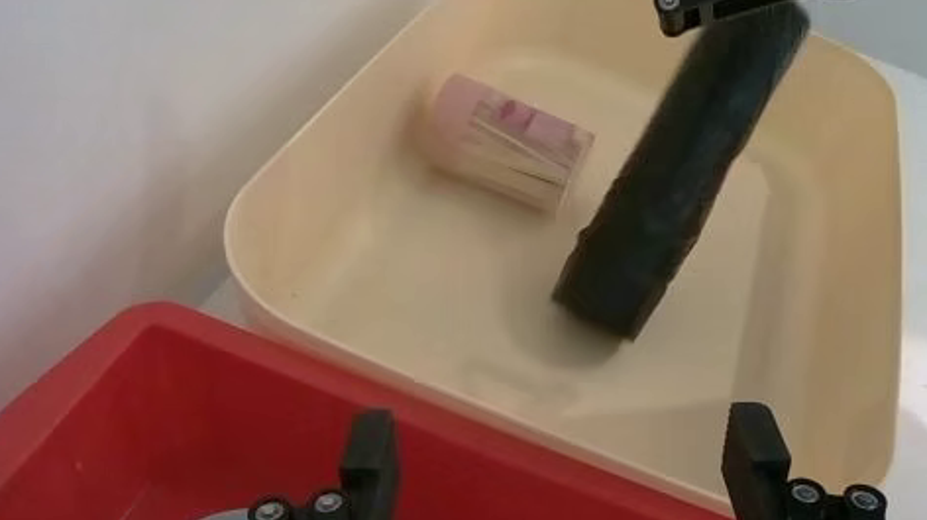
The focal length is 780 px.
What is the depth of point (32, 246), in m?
0.252
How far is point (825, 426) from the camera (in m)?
0.324
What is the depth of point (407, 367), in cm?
34.4
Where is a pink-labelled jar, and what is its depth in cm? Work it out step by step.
Pixel: (493, 134)
Opposite edges: (476, 186), (514, 99)
Apparent span = √((514 - 476)² + (186 - 99)²) = 95 px
Real span ≈ 5.0 cm
Distance = focal length × real span / apparent span = 780 × 5.0 / 95 = 41.1 cm
